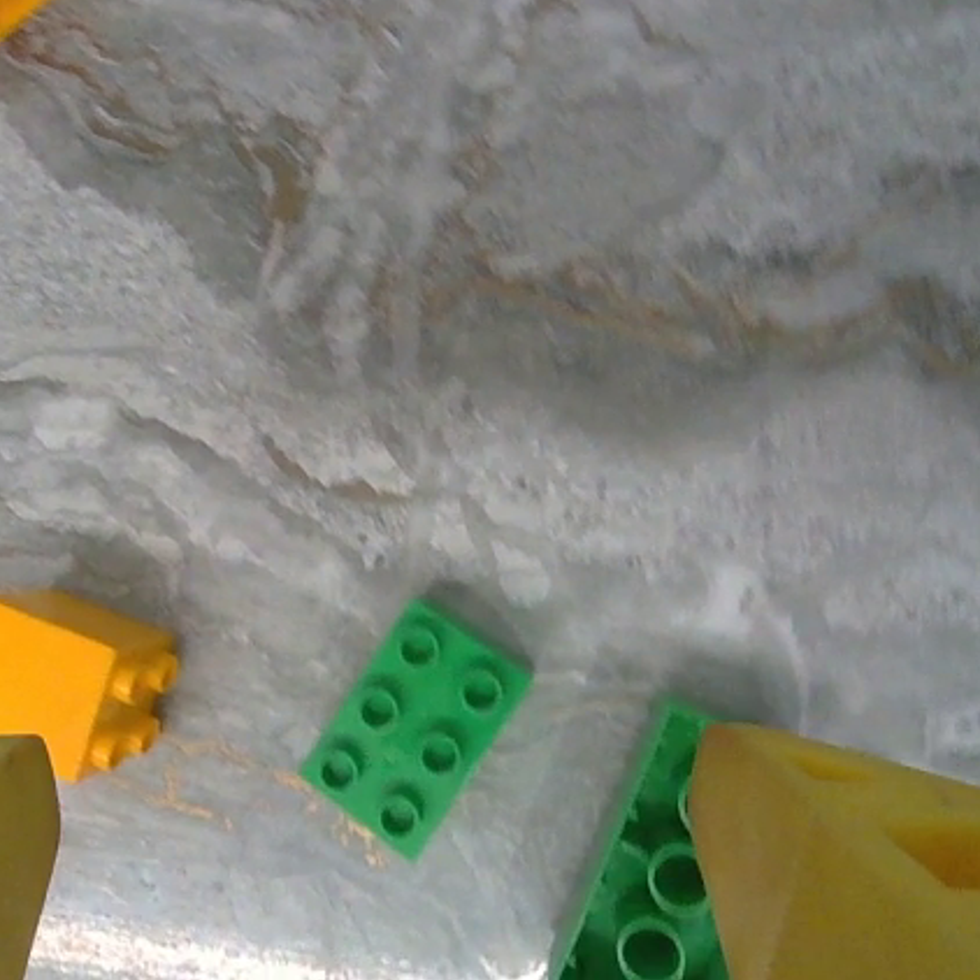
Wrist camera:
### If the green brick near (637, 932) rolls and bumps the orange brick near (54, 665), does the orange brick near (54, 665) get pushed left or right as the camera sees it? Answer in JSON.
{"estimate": "left"}

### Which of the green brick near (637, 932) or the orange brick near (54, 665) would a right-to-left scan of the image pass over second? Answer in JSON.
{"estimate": "the orange brick"}

